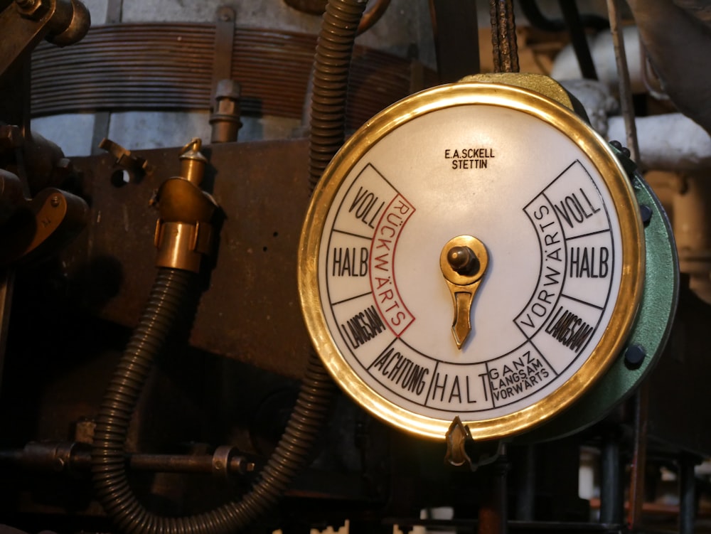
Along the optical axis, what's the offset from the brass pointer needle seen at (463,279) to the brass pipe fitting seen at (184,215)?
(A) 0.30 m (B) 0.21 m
B
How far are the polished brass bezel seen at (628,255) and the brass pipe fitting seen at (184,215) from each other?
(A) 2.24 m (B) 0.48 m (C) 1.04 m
B
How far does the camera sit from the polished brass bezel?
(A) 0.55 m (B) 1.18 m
B
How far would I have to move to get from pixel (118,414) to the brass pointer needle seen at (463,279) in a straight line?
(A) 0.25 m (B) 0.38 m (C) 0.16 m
B
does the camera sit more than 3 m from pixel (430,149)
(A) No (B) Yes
A
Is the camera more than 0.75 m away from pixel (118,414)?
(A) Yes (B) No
A
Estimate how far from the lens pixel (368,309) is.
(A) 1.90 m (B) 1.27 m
B
